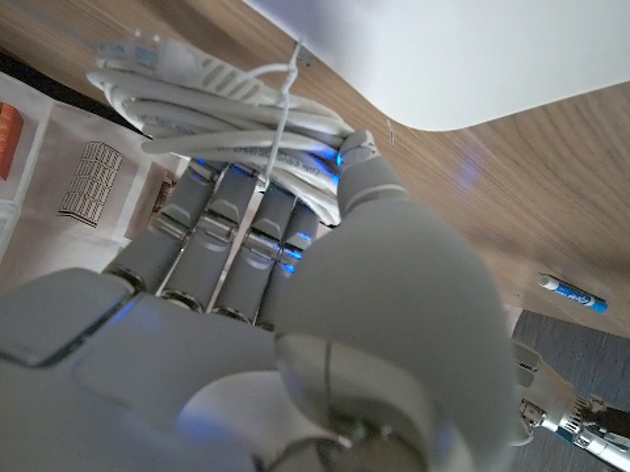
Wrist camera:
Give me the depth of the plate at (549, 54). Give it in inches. 5.5
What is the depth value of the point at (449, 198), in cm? 36.4
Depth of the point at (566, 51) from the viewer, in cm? 13.6
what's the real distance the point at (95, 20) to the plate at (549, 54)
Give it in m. 0.349
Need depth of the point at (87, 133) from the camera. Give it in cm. 47.0
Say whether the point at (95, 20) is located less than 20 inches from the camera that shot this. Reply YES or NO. YES
